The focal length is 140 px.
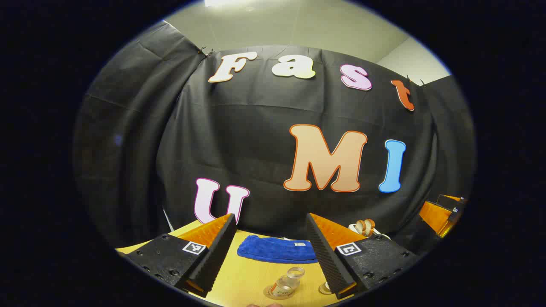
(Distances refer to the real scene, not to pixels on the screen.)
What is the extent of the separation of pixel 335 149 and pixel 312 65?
57.3 centimetres

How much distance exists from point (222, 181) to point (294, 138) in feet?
1.273

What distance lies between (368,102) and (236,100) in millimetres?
691

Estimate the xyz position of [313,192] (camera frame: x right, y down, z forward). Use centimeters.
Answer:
(16.6, 17.0, 52.3)

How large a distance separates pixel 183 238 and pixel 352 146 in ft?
1.985

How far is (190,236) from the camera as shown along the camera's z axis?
7.8cm

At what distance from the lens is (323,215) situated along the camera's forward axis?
0.519 m

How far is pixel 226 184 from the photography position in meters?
0.592

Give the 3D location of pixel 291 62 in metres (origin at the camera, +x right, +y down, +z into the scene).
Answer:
(0.103, -0.610, 0.610)

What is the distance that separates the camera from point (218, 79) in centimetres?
66.2

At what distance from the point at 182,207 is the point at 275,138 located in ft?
2.159

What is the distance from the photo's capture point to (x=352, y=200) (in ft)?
1.641

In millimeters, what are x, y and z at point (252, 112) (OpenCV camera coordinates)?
(-93, -223, 588)

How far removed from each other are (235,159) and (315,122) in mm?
395

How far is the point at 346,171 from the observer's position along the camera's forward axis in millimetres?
498

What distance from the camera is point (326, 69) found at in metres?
0.590

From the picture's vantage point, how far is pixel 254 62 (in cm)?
64.1

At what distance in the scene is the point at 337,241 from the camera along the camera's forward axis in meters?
0.079
